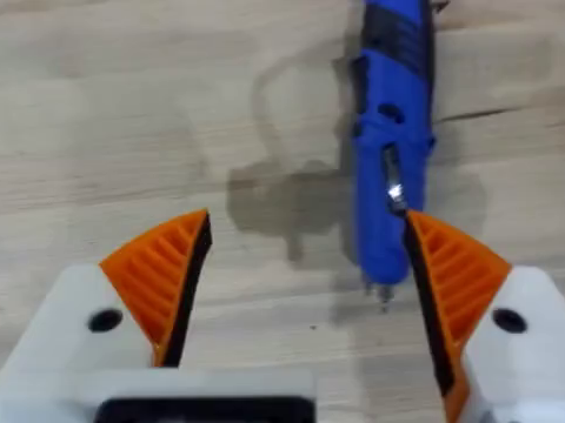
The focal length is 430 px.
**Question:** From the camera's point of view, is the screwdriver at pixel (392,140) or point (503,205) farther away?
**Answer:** Point (503,205).

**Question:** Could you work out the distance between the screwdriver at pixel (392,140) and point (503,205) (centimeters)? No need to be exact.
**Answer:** 11 centimeters.

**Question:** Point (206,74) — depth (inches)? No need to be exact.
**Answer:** 12 inches.

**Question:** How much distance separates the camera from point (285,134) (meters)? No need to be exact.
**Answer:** 0.31 meters.

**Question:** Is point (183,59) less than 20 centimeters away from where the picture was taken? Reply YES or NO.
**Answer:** NO.

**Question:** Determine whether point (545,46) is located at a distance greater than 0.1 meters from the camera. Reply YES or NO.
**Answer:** YES.

